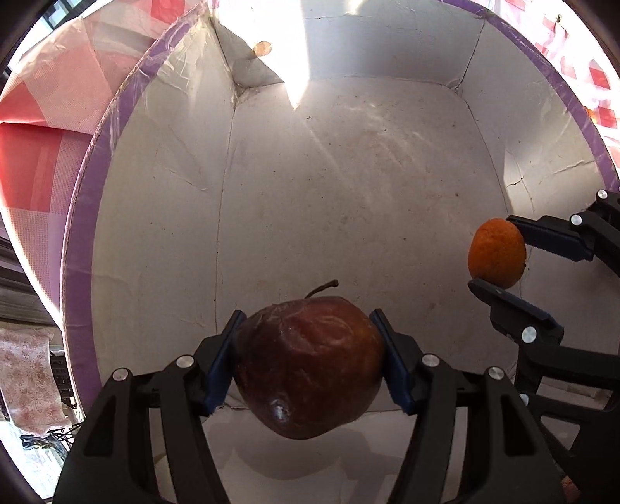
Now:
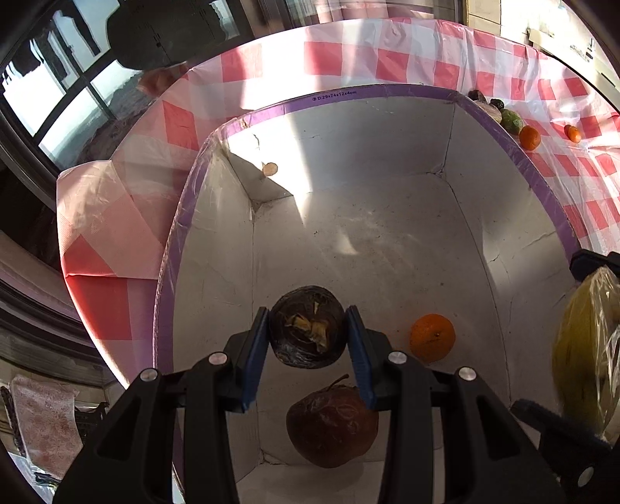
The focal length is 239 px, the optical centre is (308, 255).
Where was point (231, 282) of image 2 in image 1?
[197, 158]
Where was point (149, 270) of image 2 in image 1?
[89, 123]
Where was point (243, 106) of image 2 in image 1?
out of view
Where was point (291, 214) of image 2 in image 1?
[281, 99]
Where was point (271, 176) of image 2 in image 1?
[263, 57]
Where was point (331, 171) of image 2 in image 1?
[334, 59]
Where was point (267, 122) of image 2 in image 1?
out of view
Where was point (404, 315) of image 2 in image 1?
[413, 221]
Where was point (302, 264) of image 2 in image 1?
[289, 149]
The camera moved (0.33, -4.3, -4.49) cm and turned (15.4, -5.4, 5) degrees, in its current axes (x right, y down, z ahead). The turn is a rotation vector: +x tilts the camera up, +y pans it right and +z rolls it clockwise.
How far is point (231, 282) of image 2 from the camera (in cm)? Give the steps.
Same point in image 1: (197, 158)
Lens distortion: too large to triangulate
Depth ≈ 20.4 cm
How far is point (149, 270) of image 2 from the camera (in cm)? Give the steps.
Same point in image 1: (89, 123)
Lens distortion: too large to triangulate
Depth ≈ 13.0 cm
